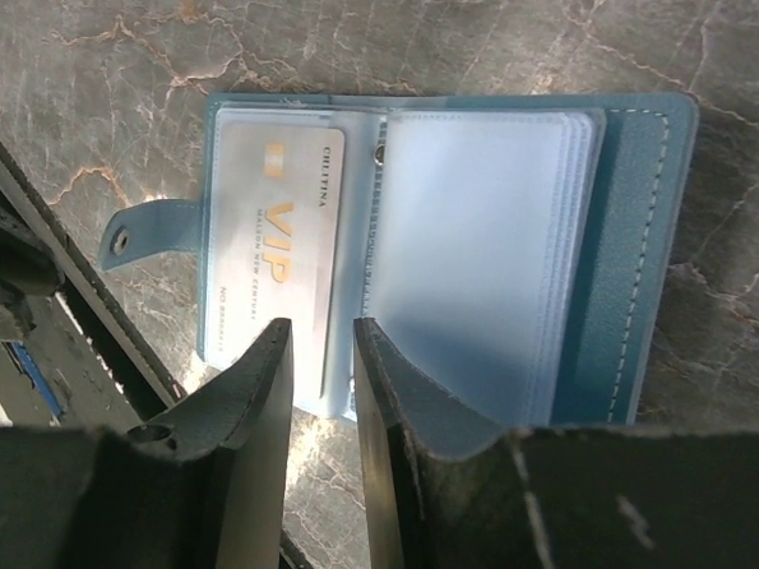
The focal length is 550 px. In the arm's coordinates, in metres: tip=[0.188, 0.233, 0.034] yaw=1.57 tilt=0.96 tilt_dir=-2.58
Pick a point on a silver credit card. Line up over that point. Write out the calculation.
Silver credit card: pixel (276, 183)
Going straight down, the gripper lands at: (378, 311)
Gap right in the image ≈ -0.033 m
Gap up in the image ≈ 0.039 m
Image right, in the arm's axes = (cos(yaw), sin(yaw)) = (cos(1.57), sin(1.57)) = (0.001, 1.000)
Image up, in the arm's axes = (-sin(yaw), cos(yaw)) = (-1.000, 0.001)
Move = gap right · image right + gap up · image up = -0.033 · (0.001, 1.000) + 0.039 · (-1.000, 0.001) = (-0.039, -0.033) m
New position = tip + move = (0.188, 0.233) + (-0.039, -0.033) = (0.149, 0.200) m
Length of the move = √((-0.039)² + (-0.033)²) = 0.051 m
Lined up already (within 0.02 m)? 0.051 ≥ 0.02, so no
